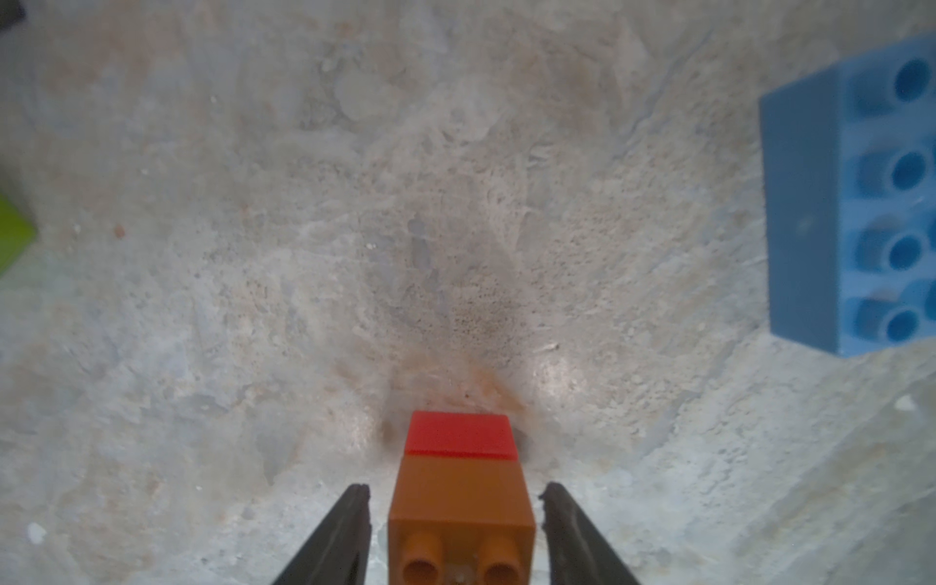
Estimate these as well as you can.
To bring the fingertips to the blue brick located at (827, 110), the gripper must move 8.4 cm to the right, 9.2 cm up and 2.4 cm forward.
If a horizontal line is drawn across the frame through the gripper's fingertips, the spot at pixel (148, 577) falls below it.
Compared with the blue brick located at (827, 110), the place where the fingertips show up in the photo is lower.
